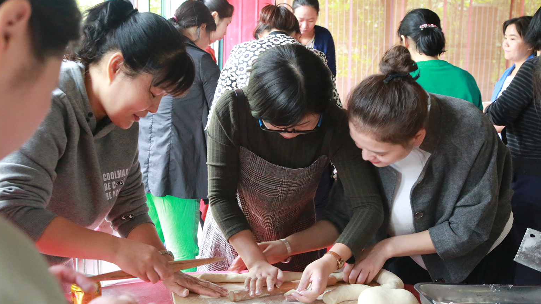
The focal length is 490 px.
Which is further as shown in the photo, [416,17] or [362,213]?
[416,17]

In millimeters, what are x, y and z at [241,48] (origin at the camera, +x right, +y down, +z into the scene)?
(-158, -548, 2598)

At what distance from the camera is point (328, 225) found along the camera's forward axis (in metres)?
1.89

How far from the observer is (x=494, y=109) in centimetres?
246

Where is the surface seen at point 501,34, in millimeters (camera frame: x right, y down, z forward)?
(3145, -1597, 6844)

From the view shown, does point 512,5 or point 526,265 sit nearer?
point 526,265

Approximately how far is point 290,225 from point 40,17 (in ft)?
5.44

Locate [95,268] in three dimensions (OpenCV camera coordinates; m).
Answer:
(-1.10, 0.73, 2.98)

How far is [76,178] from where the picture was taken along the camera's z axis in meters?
1.38

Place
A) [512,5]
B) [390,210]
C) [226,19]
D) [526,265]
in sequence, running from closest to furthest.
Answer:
[526,265]
[390,210]
[226,19]
[512,5]

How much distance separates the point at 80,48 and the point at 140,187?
0.56 meters

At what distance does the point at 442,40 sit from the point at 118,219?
1997 mm

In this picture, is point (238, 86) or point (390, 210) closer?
point (390, 210)

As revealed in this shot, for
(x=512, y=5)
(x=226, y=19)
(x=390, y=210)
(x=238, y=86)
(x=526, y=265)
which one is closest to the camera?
(x=526, y=265)

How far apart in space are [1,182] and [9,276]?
1.05 m

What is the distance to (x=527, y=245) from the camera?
5.09 feet

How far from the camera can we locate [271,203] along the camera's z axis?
1875 mm

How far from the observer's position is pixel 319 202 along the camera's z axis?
2.42m

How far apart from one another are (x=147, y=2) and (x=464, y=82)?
7.40 feet

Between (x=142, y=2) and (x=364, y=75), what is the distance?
4.05 metres

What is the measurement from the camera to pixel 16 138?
1.43 feet

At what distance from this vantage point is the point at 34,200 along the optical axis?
1194 millimetres

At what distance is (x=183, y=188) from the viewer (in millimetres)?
2971
